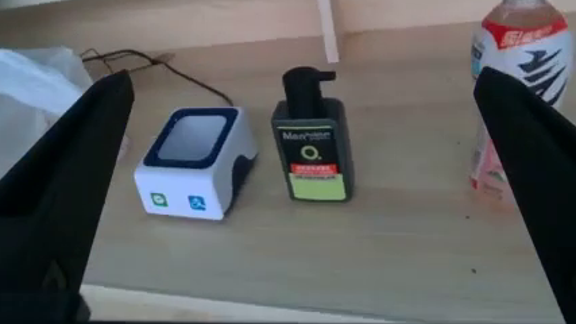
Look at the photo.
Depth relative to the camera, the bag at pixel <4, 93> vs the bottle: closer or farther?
farther
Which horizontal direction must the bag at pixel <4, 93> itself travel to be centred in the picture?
right
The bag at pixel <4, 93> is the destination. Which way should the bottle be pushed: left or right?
left
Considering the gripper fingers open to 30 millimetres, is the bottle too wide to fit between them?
yes
